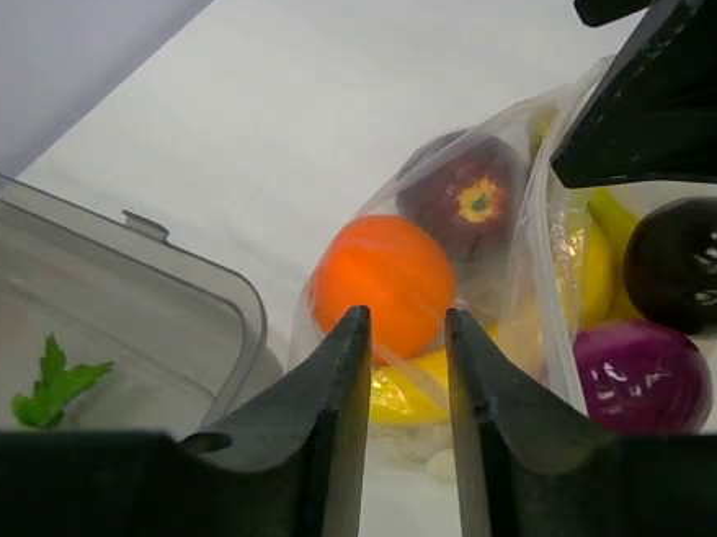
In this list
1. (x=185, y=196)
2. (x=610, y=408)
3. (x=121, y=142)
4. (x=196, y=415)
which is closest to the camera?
(x=610, y=408)

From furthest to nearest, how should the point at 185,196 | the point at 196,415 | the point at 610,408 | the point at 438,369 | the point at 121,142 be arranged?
the point at 121,142 → the point at 185,196 → the point at 196,415 → the point at 438,369 → the point at 610,408

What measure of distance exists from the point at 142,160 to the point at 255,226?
0.474 ft

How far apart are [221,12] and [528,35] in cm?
30.6

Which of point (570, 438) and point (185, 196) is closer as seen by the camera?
point (570, 438)

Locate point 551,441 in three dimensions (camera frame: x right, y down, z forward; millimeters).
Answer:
(23, 20, 74)

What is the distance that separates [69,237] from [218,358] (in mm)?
122

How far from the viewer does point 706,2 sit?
0.116m

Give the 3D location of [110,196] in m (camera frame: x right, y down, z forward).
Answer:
(-0.202, -0.059, 0.541)

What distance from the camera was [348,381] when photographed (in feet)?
0.352

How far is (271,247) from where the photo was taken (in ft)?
1.498

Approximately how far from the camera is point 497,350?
11.3 centimetres

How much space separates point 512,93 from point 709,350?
224 mm

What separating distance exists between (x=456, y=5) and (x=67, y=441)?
1.741ft

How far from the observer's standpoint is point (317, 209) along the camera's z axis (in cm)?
45.8

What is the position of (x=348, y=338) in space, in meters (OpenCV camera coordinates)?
(-0.002, 0.013, 0.124)

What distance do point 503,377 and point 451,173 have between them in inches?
9.41

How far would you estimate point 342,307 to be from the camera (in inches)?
11.90

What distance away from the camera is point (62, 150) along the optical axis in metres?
0.592

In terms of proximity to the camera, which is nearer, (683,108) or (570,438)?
(570,438)

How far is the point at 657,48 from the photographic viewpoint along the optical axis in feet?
0.423

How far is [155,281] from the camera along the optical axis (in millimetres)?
481

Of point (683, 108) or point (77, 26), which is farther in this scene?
point (77, 26)
